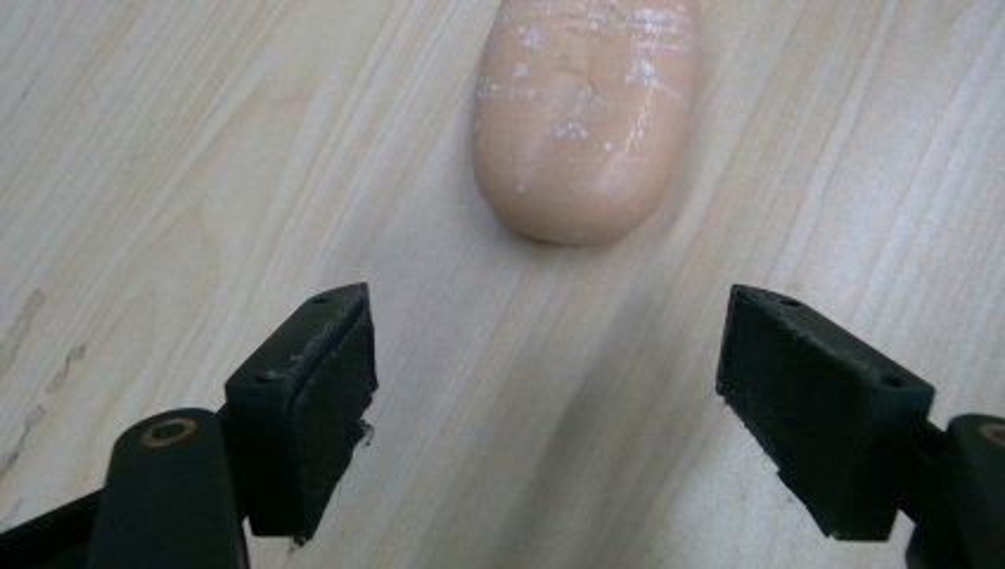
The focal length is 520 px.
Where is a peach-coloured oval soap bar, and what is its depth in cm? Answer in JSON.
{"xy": [589, 77], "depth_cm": 12.9}
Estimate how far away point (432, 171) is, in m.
0.161
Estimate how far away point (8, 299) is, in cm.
17.7
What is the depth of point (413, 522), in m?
0.143
